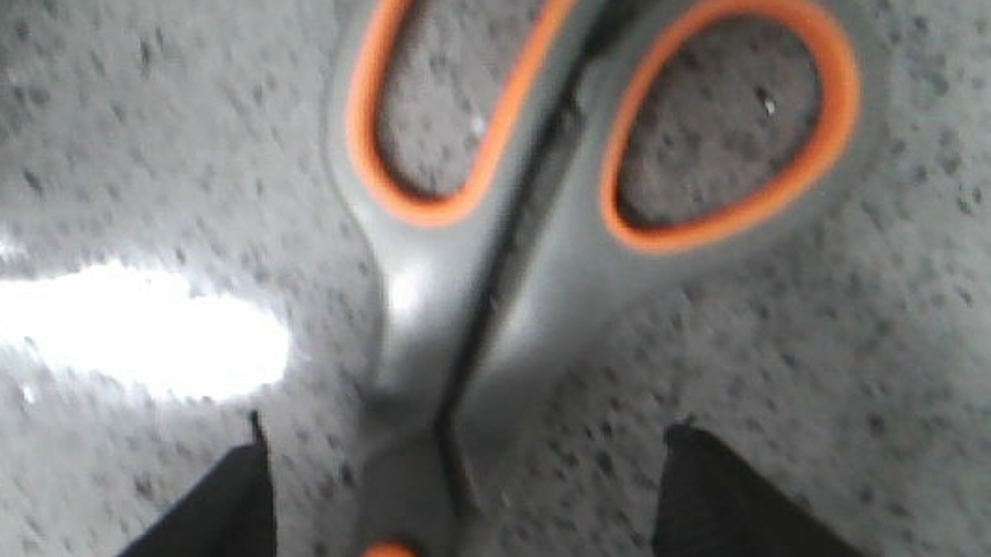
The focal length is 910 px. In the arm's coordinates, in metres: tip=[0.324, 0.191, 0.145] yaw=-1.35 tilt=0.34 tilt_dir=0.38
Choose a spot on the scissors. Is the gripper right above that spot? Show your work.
Scissors: at (468, 369)
Going straight down, the gripper lands at: (484, 459)
Offset right in the image ≈ -0.002 m
Offset up in the image ≈ 0.014 m
Image right, in the arm's axes = (cos(yaw), sin(yaw)) = (cos(-1.35), sin(-1.35)) = (0.219, -0.976)
Image up, in the arm's axes = (-sin(yaw), cos(yaw)) = (0.976, 0.219)
Move = offset right × image right + offset up × image up = -0.002 × (0.219, -0.976) + 0.014 × (0.976, 0.219) = (0.013, 0.005) m
New position = tip + move = (0.324, 0.191) + (0.013, 0.005) = (0.337, 0.196) m
Distance to move = √(0.013² + 0.005²) = 0.014 m
Lined up (within 0.02 m)? 0.014 < 0.02, so yes
